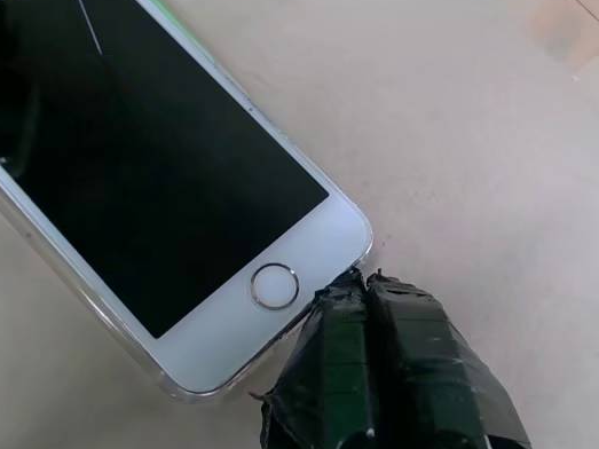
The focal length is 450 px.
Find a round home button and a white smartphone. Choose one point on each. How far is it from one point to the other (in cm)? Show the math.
Round home button: pixel (274, 283), depth: about 9.8 cm
White smartphone: pixel (198, 231), depth: about 9.8 cm
Gap across the image: about 2.0 cm
Depth gap = 9.8 - 9.8 = 0.0 cm
Distance = sqrt(gap across the image^2 + depth gap^2) = sqrt(2.0^2 + 0.0^2) = 2.0 cm
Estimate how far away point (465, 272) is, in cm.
11.9
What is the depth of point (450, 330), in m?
0.070
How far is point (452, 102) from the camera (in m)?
0.136
